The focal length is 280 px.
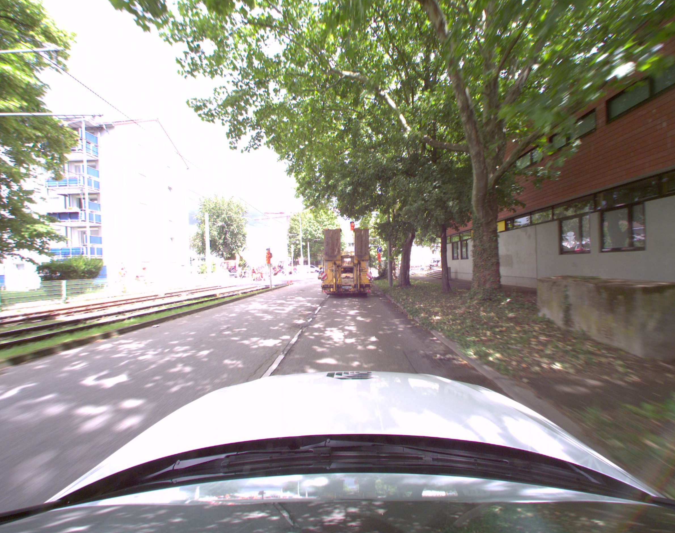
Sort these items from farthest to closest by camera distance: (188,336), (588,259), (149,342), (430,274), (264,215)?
(430,274), (264,215), (588,259), (188,336), (149,342)

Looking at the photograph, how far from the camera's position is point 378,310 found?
9.64 m

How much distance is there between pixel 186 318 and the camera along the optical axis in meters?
8.66

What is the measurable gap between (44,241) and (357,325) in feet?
60.5

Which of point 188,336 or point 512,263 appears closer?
point 188,336

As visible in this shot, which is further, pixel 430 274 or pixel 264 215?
pixel 430 274

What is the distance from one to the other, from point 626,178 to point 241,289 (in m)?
21.8

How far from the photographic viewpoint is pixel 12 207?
14.5 meters

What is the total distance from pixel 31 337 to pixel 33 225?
41.1 feet

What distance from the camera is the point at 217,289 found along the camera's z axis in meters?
22.3

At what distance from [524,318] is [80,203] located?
108ft

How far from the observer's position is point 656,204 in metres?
8.08

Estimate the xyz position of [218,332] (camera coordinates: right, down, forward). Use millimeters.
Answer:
(-2792, 1545, 6560)

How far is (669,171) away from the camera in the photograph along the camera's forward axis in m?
7.78

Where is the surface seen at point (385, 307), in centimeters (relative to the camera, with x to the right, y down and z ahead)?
(182, 155, 1043)

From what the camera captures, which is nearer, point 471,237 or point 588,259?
point 471,237

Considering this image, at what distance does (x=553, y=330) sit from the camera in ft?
16.8

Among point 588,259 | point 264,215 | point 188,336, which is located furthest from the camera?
point 264,215

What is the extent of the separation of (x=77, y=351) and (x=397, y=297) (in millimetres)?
10122

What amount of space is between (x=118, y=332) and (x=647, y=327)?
9.91 meters

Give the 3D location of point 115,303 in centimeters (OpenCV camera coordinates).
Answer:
(-1015, 169, 1292)

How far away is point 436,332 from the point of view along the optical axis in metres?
5.87

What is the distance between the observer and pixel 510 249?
15.8 m
